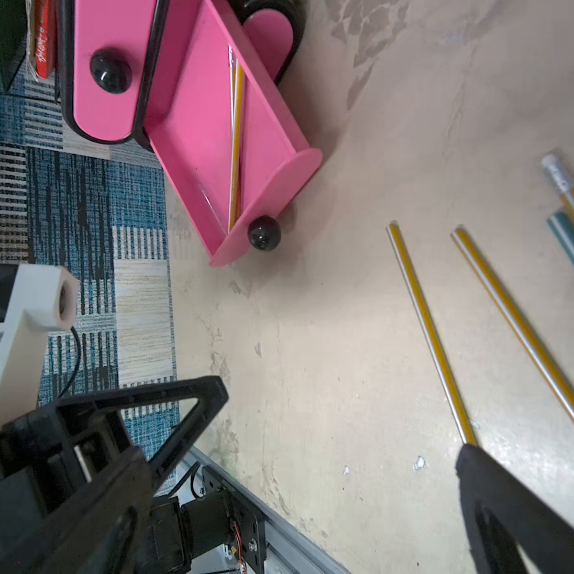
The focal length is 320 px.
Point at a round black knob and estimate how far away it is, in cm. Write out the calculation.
Pixel: (112, 72)
Edges: (94, 79), (127, 62)
Apparent size = √((127 − 94)² + (79 − 62)²) = 37 px
Physical size ≈ 3.0 cm
Distance from the camera = focal length × physical size ÷ apparent size = 320 × 3.0 ÷ 37 = 25.9 cm
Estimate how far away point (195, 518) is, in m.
0.437
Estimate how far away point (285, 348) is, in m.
0.351
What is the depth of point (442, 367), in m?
0.203
